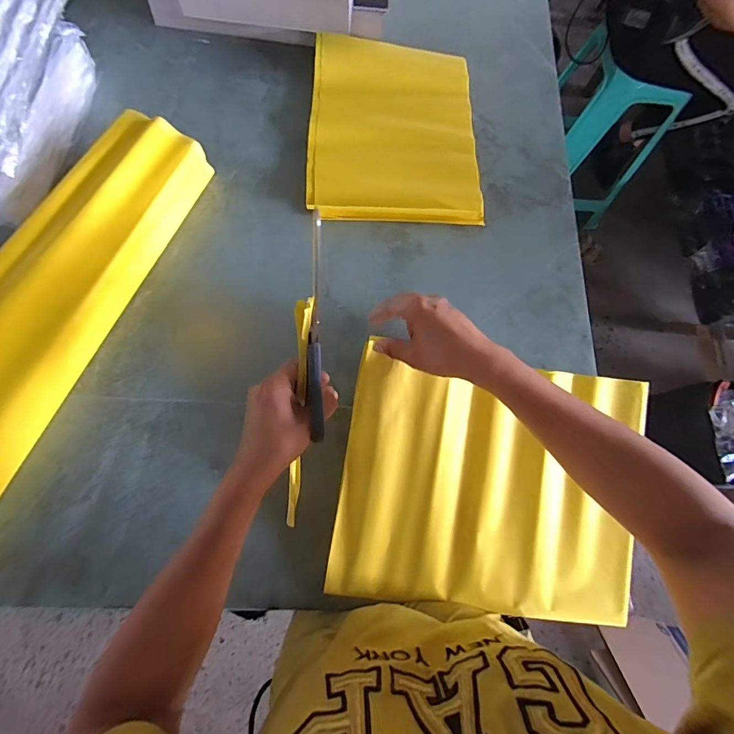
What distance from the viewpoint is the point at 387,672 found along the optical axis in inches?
10.21

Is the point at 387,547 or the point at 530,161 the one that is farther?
the point at 530,161

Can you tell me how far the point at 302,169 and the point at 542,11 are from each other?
24.60 inches

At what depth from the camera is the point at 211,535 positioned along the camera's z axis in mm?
301

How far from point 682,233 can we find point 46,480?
1.996 meters

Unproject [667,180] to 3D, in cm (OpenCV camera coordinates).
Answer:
(110.5, -68.7, 139.9)

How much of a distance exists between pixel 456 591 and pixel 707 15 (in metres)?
1.384

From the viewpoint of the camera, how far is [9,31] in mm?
456

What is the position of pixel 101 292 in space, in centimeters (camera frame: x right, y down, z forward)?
(-34.1, -9.6, 48.9)

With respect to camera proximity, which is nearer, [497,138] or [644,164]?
[497,138]

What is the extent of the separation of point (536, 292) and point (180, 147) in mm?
544

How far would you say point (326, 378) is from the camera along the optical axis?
1.256 feet

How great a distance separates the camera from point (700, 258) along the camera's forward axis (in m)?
1.386

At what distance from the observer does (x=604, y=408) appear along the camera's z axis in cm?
45.2

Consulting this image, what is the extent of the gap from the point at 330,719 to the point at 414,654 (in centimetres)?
7.9

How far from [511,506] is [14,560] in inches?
22.41

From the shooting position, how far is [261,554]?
44.3cm

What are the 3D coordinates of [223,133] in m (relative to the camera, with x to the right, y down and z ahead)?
(-0.228, -0.373, 0.607)

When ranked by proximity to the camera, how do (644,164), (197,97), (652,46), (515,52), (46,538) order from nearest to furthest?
(46,538), (197,97), (515,52), (652,46), (644,164)

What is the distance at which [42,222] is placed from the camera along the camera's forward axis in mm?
453

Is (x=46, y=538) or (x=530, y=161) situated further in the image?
(x=530, y=161)

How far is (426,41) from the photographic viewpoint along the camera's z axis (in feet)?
2.322

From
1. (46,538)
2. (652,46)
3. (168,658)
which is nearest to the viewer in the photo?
(168,658)
